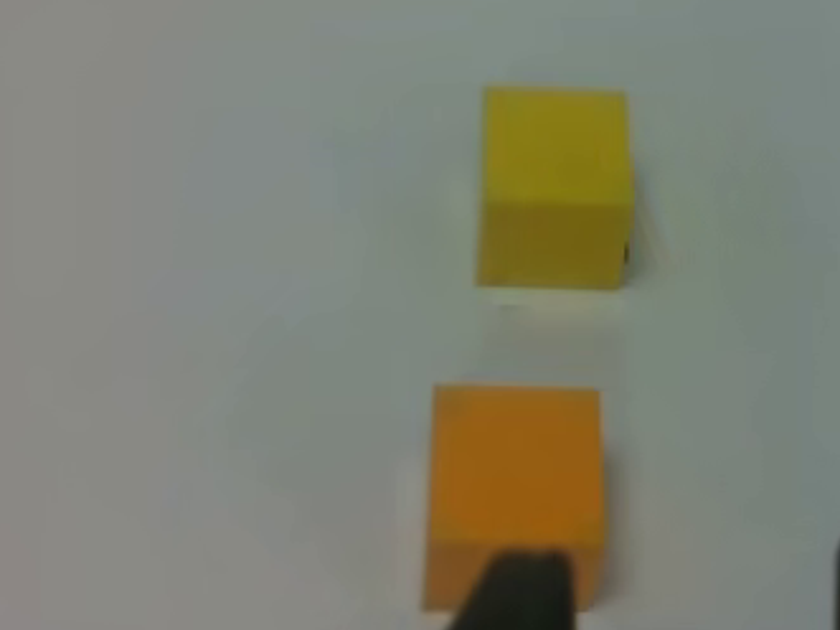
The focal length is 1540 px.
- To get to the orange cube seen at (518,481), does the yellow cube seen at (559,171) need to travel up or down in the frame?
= down
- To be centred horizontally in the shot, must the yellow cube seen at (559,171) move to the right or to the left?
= left
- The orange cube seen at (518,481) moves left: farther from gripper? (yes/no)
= Yes
